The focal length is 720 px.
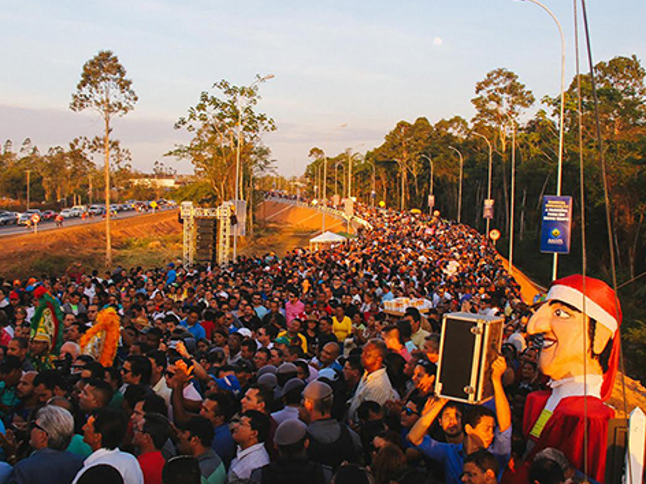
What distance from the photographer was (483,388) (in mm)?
4441

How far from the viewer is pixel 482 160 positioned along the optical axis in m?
65.2

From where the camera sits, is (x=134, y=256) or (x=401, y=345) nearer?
(x=401, y=345)

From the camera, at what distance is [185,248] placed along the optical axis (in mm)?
29723

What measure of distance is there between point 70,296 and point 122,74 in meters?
26.8

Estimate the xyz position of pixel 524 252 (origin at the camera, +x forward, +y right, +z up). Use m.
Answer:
(46.62, 13.02, -0.67)

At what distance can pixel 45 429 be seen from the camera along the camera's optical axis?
4.16 metres

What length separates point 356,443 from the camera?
516 centimetres

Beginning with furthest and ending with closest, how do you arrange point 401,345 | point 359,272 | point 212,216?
point 212,216
point 359,272
point 401,345

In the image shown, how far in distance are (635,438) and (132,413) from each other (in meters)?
3.51

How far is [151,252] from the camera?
45.2m

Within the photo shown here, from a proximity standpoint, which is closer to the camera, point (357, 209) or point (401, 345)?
point (401, 345)

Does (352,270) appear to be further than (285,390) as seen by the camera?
Yes

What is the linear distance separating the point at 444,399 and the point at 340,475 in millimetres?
949

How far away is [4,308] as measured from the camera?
487 inches

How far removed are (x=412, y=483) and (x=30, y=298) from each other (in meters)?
11.5

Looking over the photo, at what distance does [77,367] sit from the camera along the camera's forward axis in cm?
645

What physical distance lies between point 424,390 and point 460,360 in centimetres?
129

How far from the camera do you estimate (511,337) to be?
30.1 ft

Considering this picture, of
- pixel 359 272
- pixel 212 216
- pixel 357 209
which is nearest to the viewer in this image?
pixel 359 272

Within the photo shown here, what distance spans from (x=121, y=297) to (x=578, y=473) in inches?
431

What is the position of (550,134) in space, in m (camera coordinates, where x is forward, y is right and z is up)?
(53.79, 16.89, 7.96)

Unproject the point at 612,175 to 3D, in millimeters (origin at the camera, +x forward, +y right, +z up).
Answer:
(33939, 13516, 3095)
